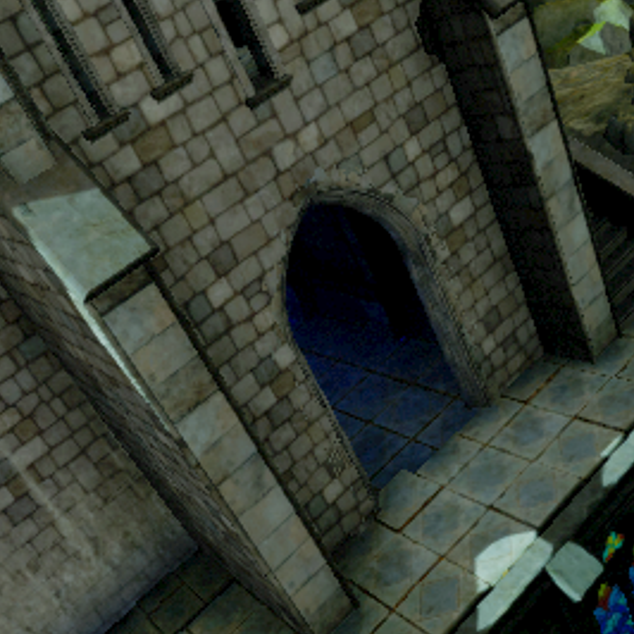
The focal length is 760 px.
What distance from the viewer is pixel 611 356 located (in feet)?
43.0

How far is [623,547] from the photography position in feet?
40.4

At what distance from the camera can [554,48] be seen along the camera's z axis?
3099 centimetres

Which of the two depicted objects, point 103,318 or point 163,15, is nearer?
point 103,318

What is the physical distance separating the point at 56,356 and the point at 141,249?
490cm

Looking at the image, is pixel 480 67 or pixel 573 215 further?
pixel 573 215

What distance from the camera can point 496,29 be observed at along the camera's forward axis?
10.7m

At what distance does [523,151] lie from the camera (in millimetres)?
11477

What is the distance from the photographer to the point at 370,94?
10.9m

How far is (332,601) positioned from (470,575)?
1947 mm

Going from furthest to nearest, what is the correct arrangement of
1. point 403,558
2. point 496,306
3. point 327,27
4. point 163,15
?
point 496,306, point 403,558, point 327,27, point 163,15

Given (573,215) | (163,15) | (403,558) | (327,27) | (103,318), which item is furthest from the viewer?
(573,215)

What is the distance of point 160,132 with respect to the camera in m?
9.23

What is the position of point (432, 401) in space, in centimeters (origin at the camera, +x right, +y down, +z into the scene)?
(214, 161, 1409)

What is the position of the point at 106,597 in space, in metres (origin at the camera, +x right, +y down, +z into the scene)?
(-3.53, 4.72, 12.46)

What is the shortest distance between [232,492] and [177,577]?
4.46 metres

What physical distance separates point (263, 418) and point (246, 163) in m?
3.47

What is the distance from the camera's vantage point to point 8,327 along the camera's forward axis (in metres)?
11.6

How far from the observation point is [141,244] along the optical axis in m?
7.93

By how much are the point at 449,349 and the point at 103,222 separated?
681cm

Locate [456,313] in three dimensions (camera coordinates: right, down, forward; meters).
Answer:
(2.27, -0.02, 12.51)

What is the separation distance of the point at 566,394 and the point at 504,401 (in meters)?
1.06
